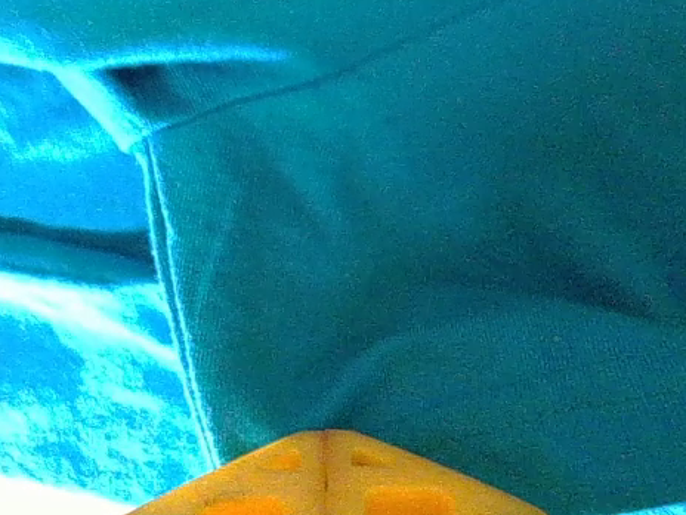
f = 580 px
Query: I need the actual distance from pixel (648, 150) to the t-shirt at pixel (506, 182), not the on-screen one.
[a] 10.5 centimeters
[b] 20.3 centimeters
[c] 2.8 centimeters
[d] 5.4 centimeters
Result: [c]
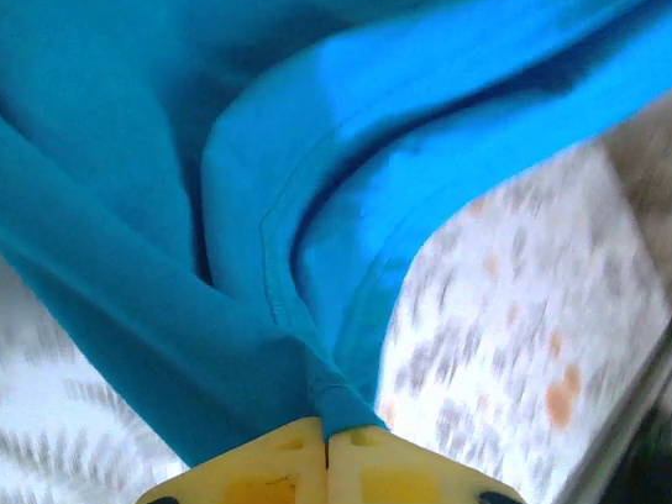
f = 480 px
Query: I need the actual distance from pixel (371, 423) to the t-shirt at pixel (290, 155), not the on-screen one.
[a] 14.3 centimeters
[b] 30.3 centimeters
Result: [a]
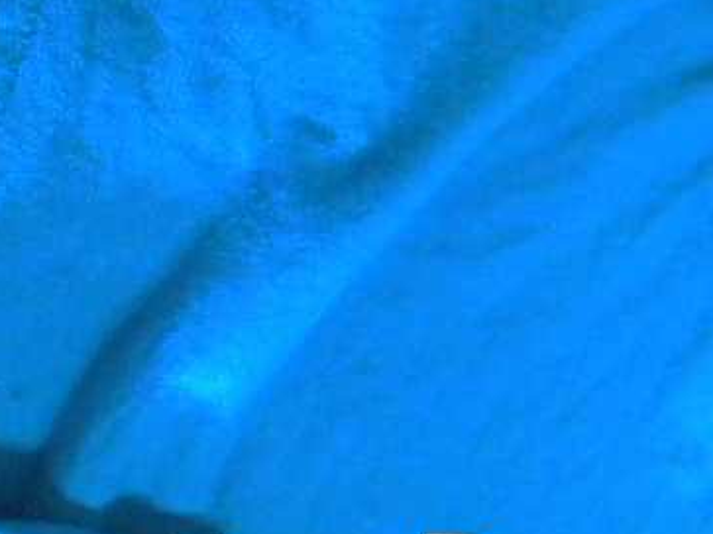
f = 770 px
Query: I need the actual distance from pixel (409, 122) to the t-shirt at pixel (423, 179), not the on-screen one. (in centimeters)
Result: 1.3 centimeters
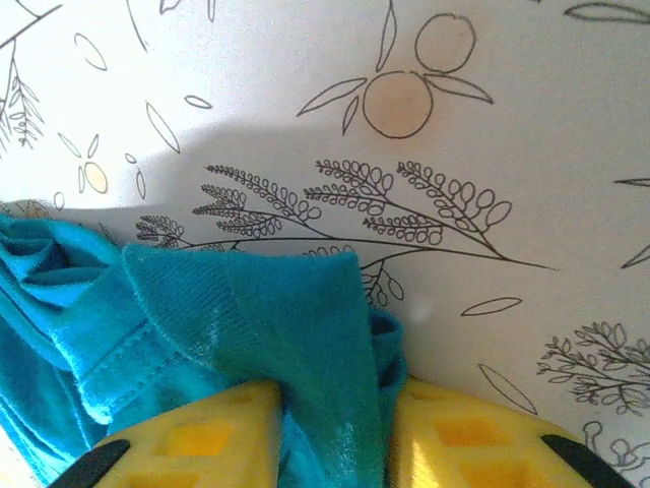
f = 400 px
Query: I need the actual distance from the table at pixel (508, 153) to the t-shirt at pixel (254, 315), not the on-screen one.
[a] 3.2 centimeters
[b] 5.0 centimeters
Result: [b]
